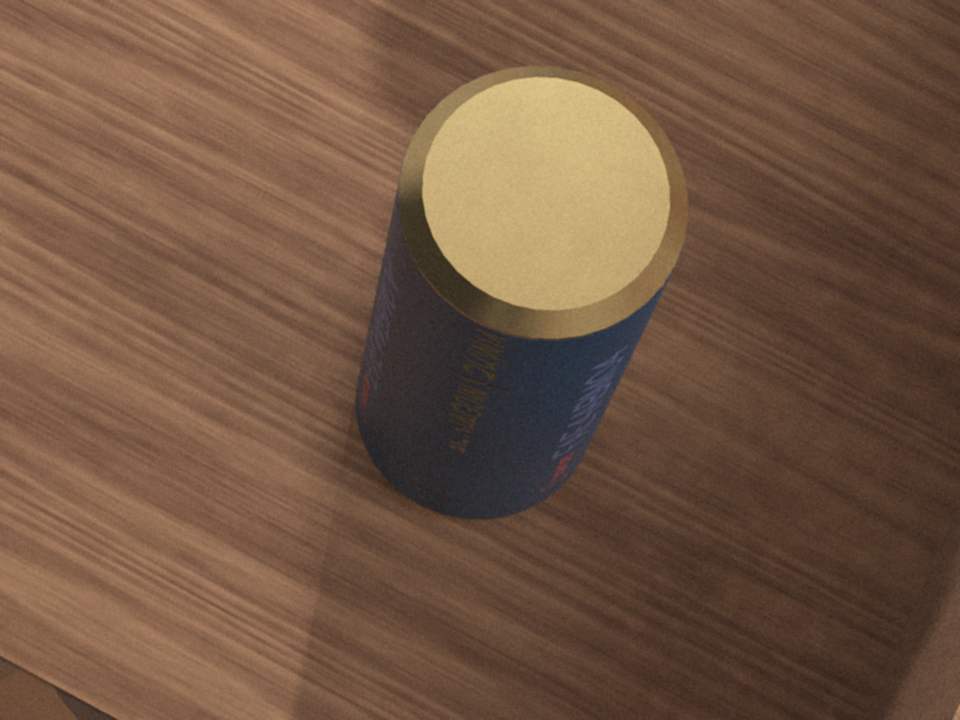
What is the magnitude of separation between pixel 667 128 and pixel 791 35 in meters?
0.039

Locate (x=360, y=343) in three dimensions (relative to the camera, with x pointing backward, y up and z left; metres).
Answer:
(-0.666, 0.004, 0.027)

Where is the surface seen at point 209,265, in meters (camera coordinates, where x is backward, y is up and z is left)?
(-0.668, 0.021, 0.061)

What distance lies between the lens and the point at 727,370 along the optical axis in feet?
2.208

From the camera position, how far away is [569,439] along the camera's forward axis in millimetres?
607

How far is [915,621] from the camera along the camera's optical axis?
25.37 inches

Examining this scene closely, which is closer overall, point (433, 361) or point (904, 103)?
point (433, 361)

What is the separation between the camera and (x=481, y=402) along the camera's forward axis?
57.2 centimetres

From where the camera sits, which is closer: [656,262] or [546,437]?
[656,262]

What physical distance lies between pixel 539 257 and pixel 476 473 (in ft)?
0.309

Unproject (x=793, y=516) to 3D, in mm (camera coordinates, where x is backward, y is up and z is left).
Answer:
(-664, -35, -70)

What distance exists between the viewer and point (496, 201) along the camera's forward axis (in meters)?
0.536

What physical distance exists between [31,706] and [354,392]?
0.324 feet

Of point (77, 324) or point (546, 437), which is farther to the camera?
point (77, 324)

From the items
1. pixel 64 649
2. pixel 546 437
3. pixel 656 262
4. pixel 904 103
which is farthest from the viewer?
pixel 904 103

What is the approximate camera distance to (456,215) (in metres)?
0.534

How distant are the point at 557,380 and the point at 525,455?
5.0 centimetres

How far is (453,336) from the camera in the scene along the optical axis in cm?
54.6

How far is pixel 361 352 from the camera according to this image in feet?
2.183

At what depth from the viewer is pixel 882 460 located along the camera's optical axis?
0.670m

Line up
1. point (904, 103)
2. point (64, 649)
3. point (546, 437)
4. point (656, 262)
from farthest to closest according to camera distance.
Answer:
1. point (904, 103)
2. point (64, 649)
3. point (546, 437)
4. point (656, 262)

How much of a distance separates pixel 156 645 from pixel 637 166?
6.69 inches
